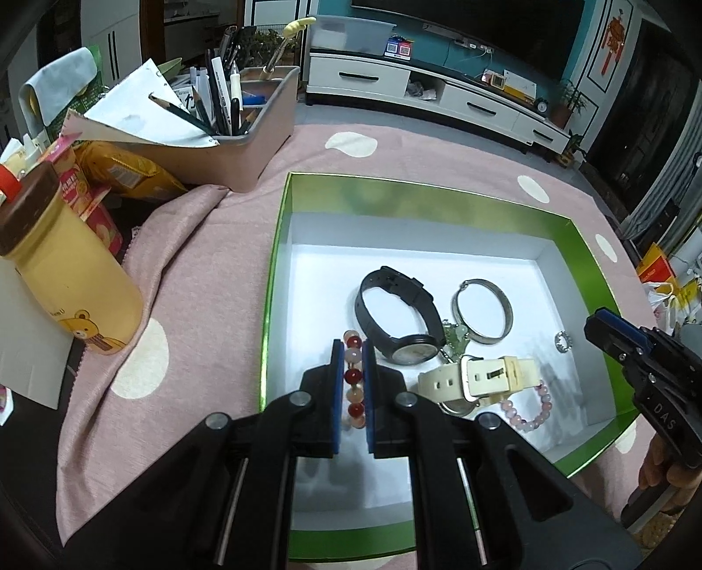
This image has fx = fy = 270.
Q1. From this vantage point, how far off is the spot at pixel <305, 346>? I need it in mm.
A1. 175 mm

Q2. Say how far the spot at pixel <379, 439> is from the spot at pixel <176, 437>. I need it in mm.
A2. 149 mm

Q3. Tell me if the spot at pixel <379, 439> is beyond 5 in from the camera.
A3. no

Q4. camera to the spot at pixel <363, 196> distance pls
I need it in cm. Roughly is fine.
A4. 18 cm

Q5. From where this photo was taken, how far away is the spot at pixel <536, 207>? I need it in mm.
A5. 343 mm

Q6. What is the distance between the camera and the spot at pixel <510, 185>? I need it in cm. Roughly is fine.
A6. 36 cm

